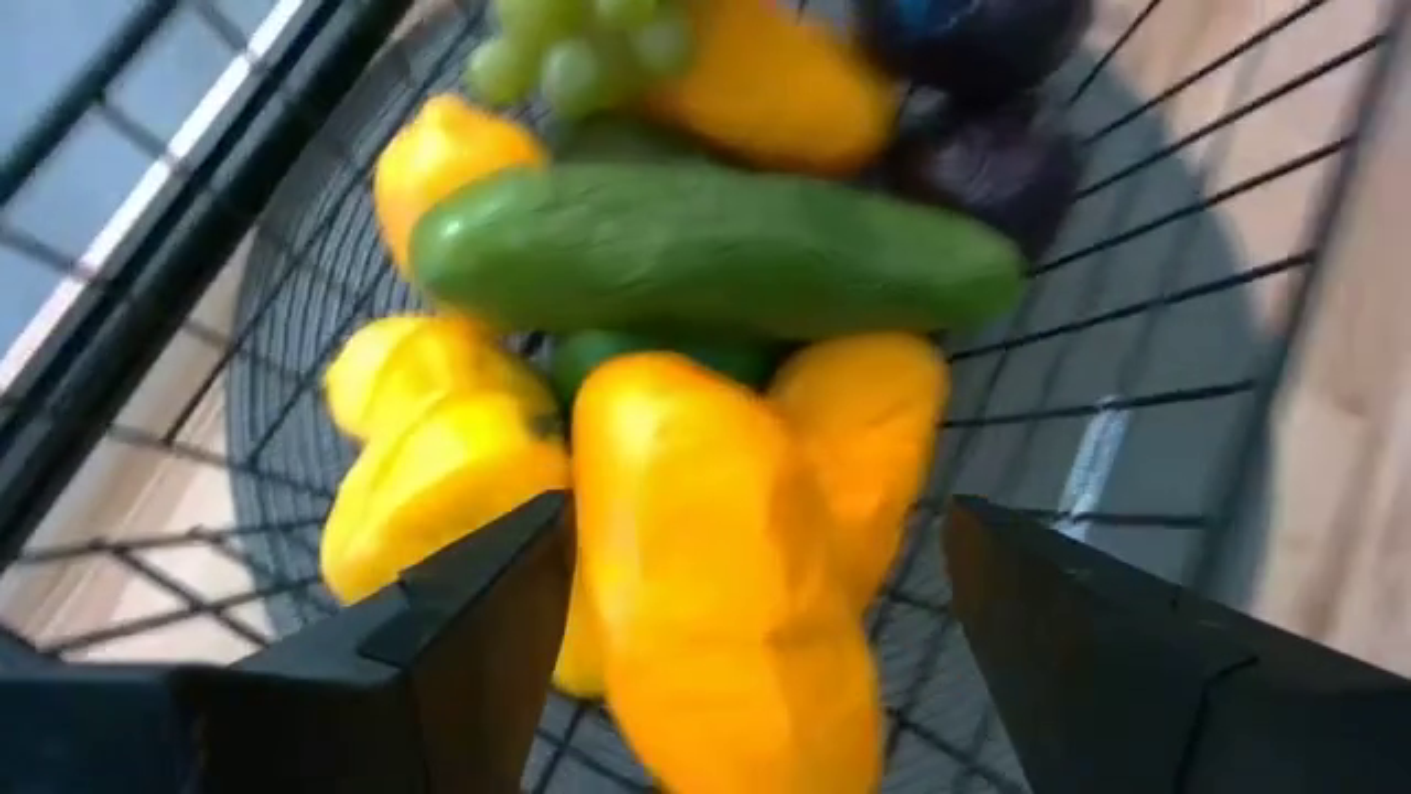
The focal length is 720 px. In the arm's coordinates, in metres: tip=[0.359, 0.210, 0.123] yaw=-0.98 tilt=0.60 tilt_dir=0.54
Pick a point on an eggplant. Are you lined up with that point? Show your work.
Eggplant: pixel (977, 47)
Spot straight below the gripper: (753, 542)
Offset right in the image ≈ 0.059 m
Offset up in the image ≈ 0.124 m
Image right, in the arm's axes = (cos(yaw), sin(yaw)) = (cos(-0.98), sin(-0.98)) = (0.557, -0.830)
Image up, in the arm's axes = (-sin(yaw), cos(yaw)) = (0.830, 0.557)
Move = offset right * image right + offset up * image up = 0.059 * (0.557, -0.830) + 0.124 * (0.830, 0.557) = (0.136, 0.020) m
Target = tip + move = (0.359, 0.210) + (0.136, 0.020) = (0.495, 0.230) m
Distance to move = sqrt(0.136^2 + 0.020^2) = 0.137 m
Lined up (within 0.02 m)? 0.137 >= 0.02, so no
